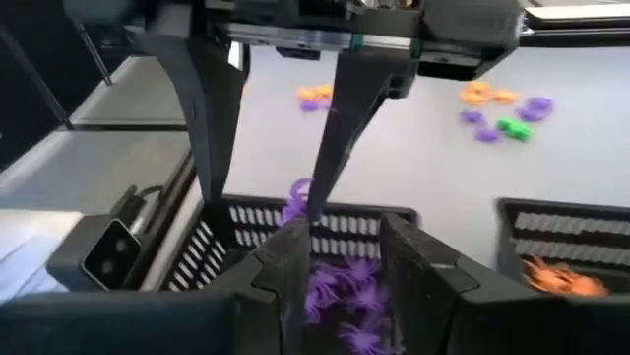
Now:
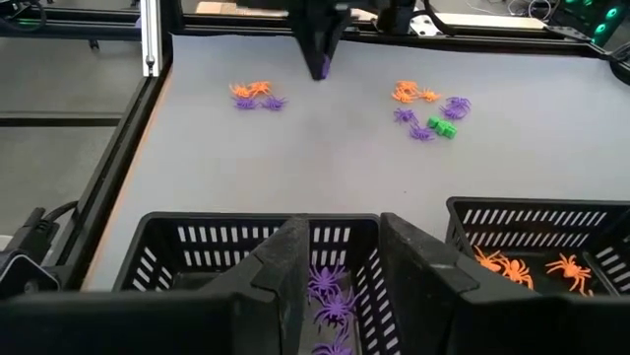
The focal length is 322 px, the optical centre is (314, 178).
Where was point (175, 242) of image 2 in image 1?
[230, 221]
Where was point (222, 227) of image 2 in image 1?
[268, 211]
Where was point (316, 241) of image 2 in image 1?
[352, 231]
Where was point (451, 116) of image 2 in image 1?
[528, 118]
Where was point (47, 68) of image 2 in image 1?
[164, 82]
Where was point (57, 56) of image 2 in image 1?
hidden
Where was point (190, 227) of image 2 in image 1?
[240, 209]
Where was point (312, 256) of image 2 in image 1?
[348, 247]
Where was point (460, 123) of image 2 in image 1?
[538, 125]
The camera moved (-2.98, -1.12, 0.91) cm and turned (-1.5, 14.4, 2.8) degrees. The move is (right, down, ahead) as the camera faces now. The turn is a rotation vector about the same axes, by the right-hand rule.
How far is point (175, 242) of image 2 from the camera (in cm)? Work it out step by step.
Match in image 1: (230, 221)
Lens distortion: small
Without the rotation = (230, 221) rotated by (1.5, -14.4, -2.8) degrees = (138, 223)
Disparity in x = 138 - 175 = -37 px
Pixels from centre = 138 - 314 = -176 px
Depth = (focal length · move right - pixels from centre · move ahead) / disparity = (322 · (-2.98) - (-176) · 0.91) / (-37) = (-959.56 - (-160.16)) / (-37) = -799.4 / (-37) = 21.6 cm
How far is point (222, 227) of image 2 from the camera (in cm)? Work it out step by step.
Match in image 1: (268, 211)
Lens distortion: small
Without the rotation = (268, 211) rotated by (1.5, -14.4, -2.8) degrees = (182, 209)
Disparity in x = 182 - 222 = -40 px
Pixels from centre = 182 - 314 = -132 px
Depth = (focal length · move right - pixels from centre · move ahead) / disparity = (322 · (-2.98) - (-132) · 0.91) / (-40) = (-959.56 - (-120.12)) / (-40) = -839.44 / (-40) = 21.0 cm
